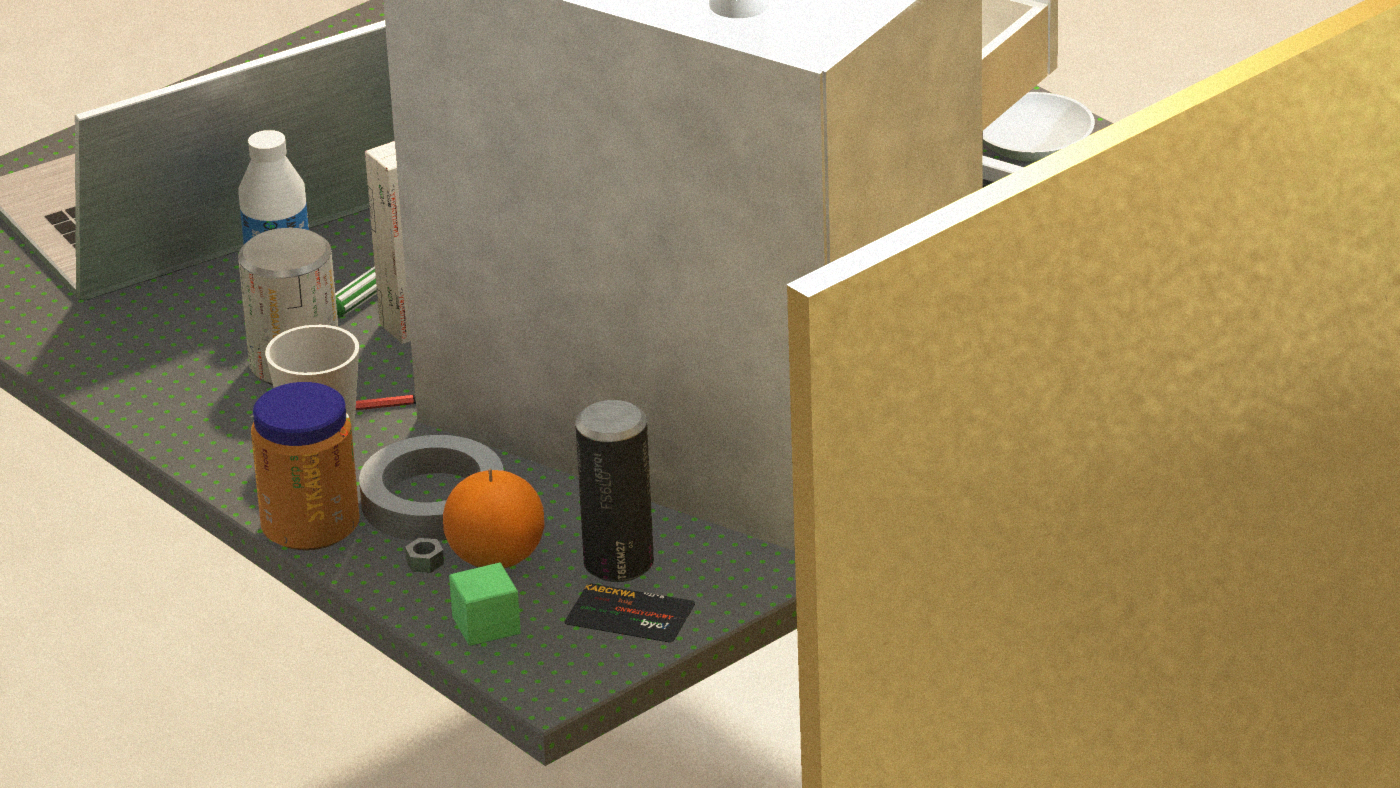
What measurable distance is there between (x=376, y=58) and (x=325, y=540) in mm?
500

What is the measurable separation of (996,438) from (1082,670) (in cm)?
24.3

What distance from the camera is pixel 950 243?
2973mm

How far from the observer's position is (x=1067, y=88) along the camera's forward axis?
18.773 ft

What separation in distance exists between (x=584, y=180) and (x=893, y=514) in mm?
561

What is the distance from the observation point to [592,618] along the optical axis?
350.4 centimetres

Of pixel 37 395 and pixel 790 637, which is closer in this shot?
pixel 37 395

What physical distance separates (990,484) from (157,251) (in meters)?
1.053

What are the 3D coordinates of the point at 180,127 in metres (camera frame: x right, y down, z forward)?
(-0.422, -0.216, 3.832)

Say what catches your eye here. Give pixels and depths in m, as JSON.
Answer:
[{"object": "cube", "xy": [485, 604], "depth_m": 3.466}, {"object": "bowl", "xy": [1039, 127], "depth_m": 4.089}]

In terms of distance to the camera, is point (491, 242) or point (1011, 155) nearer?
point (491, 242)

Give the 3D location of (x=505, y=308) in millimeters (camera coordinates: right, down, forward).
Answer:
(-149, -66, 3620)

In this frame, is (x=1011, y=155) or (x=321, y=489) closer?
(x=321, y=489)

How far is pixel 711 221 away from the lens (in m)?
3.453

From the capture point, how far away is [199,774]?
15.198 ft

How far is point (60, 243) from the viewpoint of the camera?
396.7 cm

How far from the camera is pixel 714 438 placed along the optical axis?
356.0cm

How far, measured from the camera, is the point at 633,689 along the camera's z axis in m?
3.434
